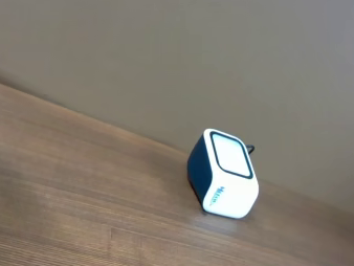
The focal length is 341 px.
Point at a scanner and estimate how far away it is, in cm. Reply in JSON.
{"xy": [222, 174], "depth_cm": 50.0}
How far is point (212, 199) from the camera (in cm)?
50.4
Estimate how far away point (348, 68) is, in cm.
61.5
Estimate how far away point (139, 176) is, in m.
0.519
